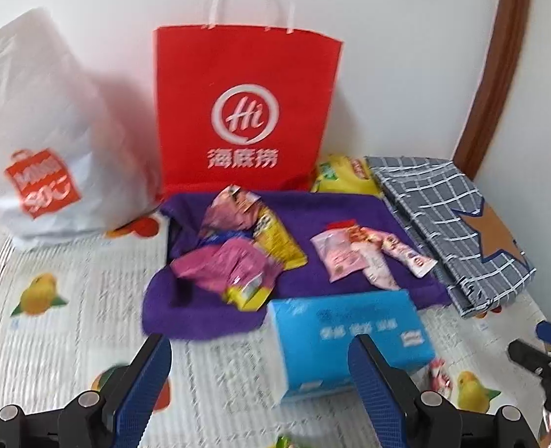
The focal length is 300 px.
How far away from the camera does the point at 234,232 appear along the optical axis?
35.6 cm

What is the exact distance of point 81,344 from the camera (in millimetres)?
250

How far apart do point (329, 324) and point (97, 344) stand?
235 mm

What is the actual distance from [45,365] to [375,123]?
65.5 cm

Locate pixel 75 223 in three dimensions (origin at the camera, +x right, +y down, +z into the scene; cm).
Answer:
(-26.7, -0.8, 34.3)

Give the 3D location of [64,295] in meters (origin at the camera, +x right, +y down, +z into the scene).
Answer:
(-0.254, 0.079, 0.291)

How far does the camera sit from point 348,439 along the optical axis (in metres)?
0.219

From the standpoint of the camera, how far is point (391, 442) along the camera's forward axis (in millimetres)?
63

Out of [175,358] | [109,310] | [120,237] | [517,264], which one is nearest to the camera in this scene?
[175,358]

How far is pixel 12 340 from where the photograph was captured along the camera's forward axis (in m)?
0.227

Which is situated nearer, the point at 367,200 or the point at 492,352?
the point at 492,352

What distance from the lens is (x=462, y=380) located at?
10.76 inches

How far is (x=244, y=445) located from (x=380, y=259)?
281mm

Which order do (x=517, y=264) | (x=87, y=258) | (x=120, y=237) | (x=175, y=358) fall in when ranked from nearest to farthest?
(x=175, y=358), (x=87, y=258), (x=120, y=237), (x=517, y=264)

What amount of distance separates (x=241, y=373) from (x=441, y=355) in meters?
0.238

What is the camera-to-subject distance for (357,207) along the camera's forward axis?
0.475 m

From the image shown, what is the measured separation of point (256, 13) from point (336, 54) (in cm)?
15.1

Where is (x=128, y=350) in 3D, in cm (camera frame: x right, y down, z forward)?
(-14.8, 12.4, 25.9)

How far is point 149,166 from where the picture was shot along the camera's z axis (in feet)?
1.431

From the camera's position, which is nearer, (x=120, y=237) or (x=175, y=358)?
(x=175, y=358)

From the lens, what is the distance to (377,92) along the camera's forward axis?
0.517 m

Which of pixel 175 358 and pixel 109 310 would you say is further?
pixel 109 310
